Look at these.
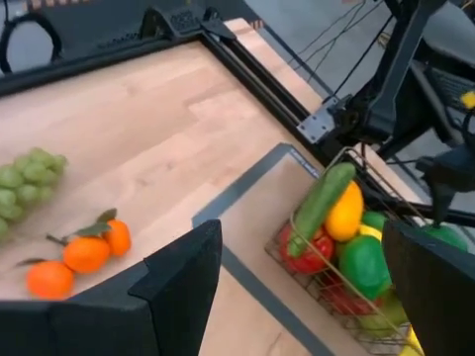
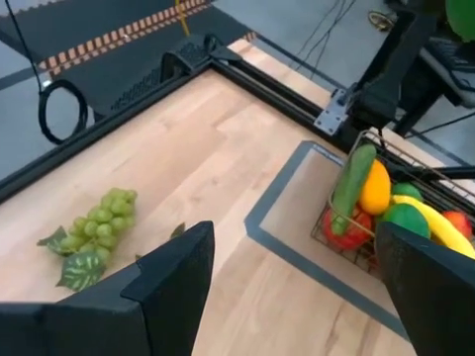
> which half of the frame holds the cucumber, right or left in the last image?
right
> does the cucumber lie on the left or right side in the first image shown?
right
